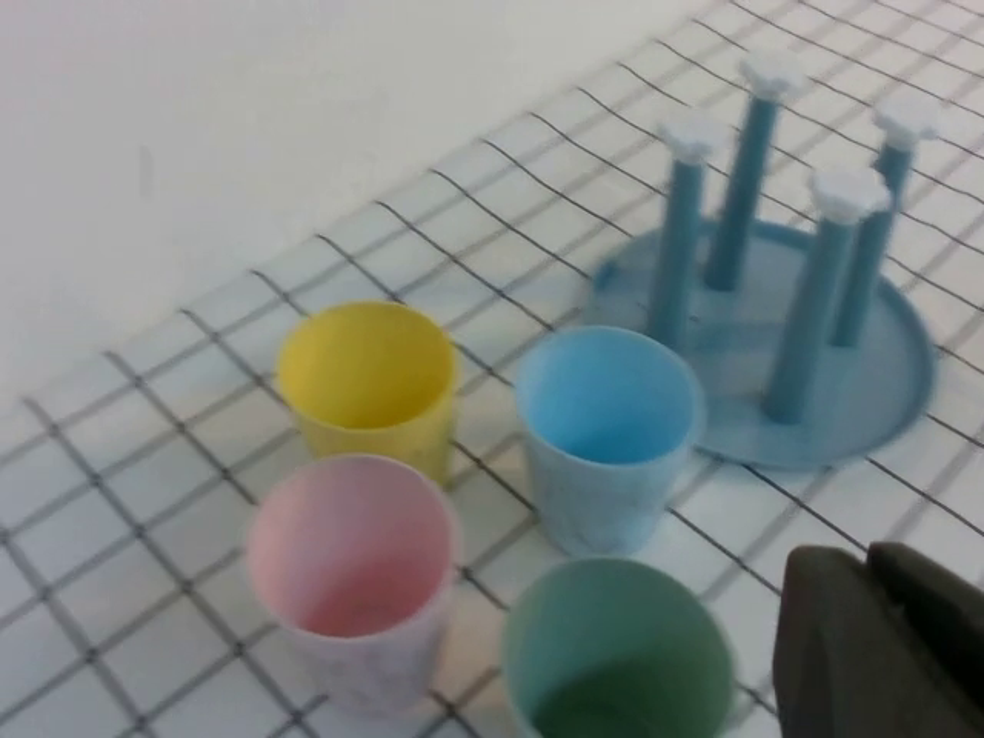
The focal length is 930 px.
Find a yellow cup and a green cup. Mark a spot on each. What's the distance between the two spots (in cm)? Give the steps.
Yellow cup: pixel (366, 368), depth ≈ 43.3 cm
Green cup: pixel (612, 654), depth ≈ 34.3 cm
Gap across the image ≈ 14.8 cm
Depth gap = 43.3 - 34.3 = 9.0 cm
Straight-line distance = sqrt(gap across the image^2 + depth gap^2) = sqrt(14.8^2 + 9.0^2) = 17.3 cm
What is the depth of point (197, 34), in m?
0.462
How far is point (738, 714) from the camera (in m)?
0.390
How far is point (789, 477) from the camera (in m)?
0.475
